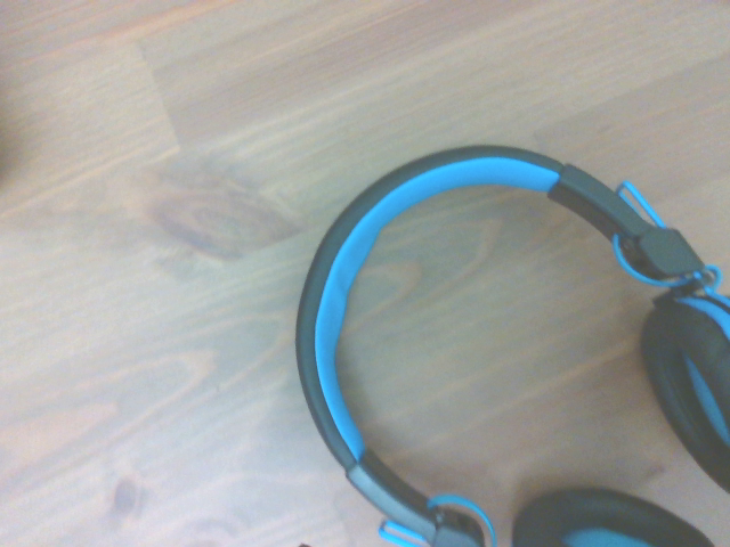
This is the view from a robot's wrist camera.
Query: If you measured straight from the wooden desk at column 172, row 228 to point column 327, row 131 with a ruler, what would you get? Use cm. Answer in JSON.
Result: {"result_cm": 7.3}
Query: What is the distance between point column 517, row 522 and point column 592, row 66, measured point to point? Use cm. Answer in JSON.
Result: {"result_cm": 18.5}
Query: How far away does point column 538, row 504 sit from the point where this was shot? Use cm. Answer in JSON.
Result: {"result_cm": 25.7}
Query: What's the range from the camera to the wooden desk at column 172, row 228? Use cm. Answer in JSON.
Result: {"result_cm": 27.5}
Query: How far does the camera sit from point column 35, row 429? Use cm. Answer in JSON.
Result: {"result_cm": 26.5}
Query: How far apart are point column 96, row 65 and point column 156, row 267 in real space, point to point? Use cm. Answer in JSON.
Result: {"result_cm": 8.5}
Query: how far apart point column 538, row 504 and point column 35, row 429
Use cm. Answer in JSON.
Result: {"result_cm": 19.1}
